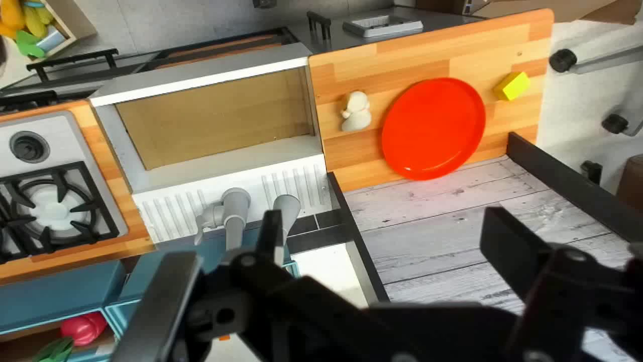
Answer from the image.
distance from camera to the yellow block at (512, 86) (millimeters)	608
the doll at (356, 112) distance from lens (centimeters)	59.6
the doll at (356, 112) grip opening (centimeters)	4.4
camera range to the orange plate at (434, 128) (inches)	25.4
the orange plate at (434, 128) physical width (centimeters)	18.9
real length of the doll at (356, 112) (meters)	0.064
